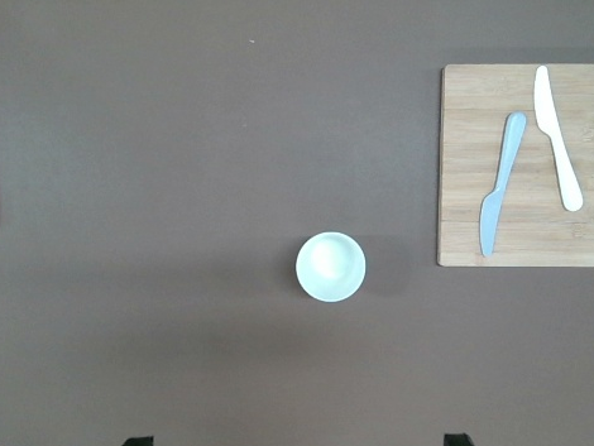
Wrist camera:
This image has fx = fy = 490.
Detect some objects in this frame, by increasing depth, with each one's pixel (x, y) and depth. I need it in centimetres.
- light blue knife: [515, 126]; 57.4 cm
- white knife: [546, 118]; 57.6 cm
- white cup: [330, 267]; 58.4 cm

